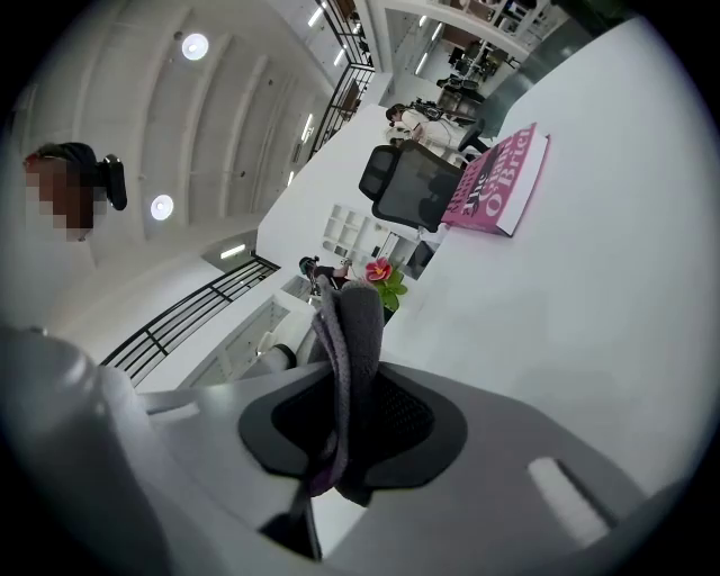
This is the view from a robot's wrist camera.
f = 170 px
The surface at (316,269) is at a depth of 2.03 metres.
The real-world distance between the cloth at (349,370) and the surface at (316,269) is approximately 2.03 metres.
The estimated depth of the surface at (295,127) from the camera is 5.23 metres.
From the surface at (248,295) to the surface at (295,127) it is 6.81 metres.
